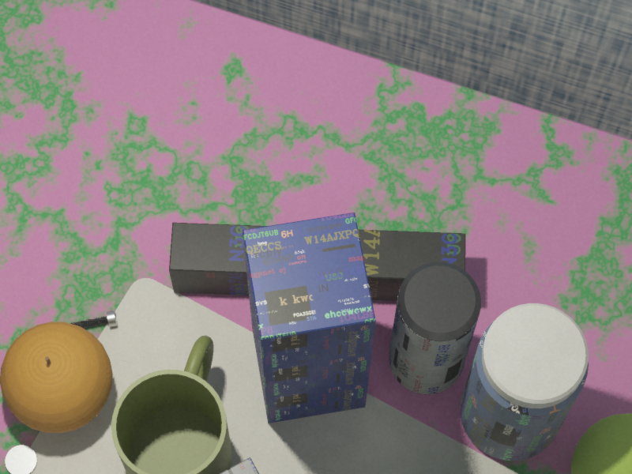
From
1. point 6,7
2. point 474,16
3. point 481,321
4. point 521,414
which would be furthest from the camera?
point 474,16

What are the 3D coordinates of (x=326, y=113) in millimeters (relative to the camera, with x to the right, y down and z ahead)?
(8, -92, 1266)

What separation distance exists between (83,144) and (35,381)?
213 mm

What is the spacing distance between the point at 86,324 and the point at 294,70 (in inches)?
9.85

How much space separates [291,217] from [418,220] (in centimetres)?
9.3

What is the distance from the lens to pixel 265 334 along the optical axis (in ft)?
3.274

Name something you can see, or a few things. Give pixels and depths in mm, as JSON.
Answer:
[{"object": "jar", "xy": [524, 381], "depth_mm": 1041}, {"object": "mug", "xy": [174, 420], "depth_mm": 1177}]

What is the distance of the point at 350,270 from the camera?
3.321 ft

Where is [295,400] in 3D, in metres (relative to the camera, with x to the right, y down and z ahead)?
(-0.014, 0.110, 1.138)

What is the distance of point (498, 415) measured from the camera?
107.8cm

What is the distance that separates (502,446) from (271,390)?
0.532 feet

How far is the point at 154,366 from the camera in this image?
3.922 ft

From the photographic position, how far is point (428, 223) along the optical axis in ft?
4.052

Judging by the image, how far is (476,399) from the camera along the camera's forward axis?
109.5cm

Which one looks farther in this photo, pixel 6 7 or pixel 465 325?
pixel 6 7

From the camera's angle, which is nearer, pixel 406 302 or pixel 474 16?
pixel 406 302

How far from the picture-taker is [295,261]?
1.014 meters

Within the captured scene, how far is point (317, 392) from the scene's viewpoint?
1127 millimetres
